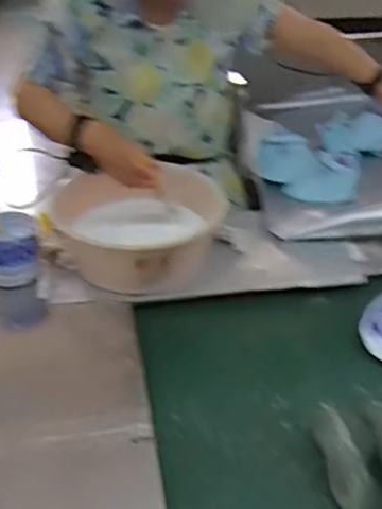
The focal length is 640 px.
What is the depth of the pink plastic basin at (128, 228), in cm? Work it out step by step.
Opposite edges: (49, 211), (228, 211)
Actual size: about 32.3 cm
Size in the image = 228 - 49 = 179 px
Distance from the camera = focal length * actual size / size in the image = 640 * 32.3 / 179 = 115.5 cm
